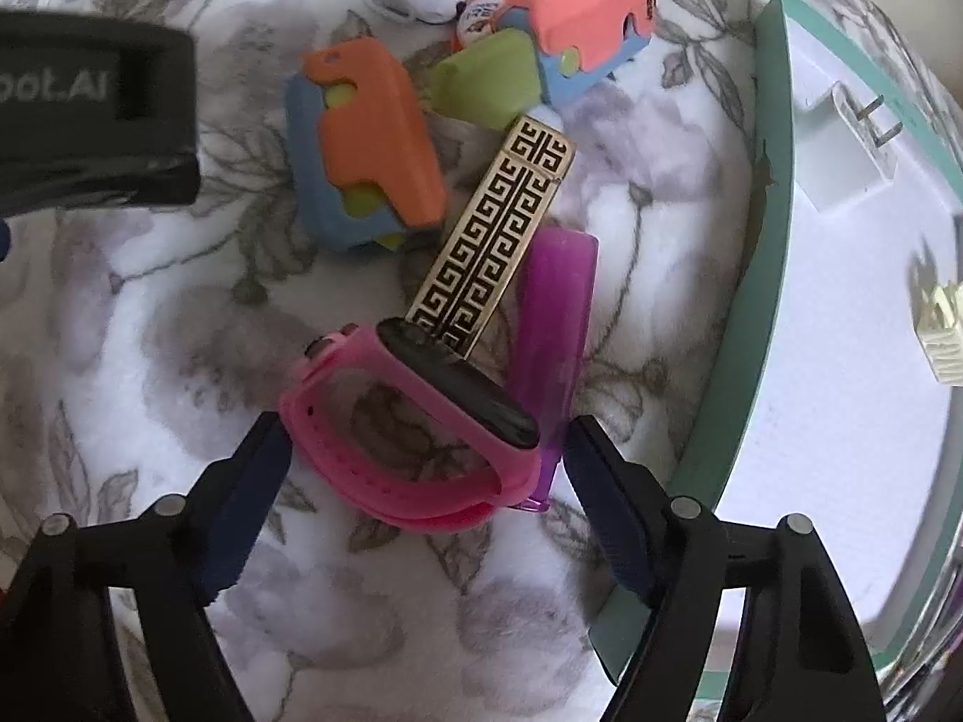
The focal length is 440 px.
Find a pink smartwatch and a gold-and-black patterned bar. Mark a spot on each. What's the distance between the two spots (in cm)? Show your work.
Pink smartwatch: pixel (415, 438), depth ≈ 12.3 cm
Gold-and-black patterned bar: pixel (496, 234), depth ≈ 11.6 cm
Gap in the image plane ≈ 6.2 cm
Depth gap = 12.3 - 11.6 = 0.7 cm
Straight-line distance = √(gap in the image plane² + depth gap²) = √(6.2² + 0.7²) = 6.2 cm
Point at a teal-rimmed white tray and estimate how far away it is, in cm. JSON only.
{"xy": [748, 367], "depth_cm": 9.7}
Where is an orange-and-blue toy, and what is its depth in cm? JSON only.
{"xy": [365, 149], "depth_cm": 11.6}
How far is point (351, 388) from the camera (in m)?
0.126
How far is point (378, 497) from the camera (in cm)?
10.5
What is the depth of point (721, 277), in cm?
12.6
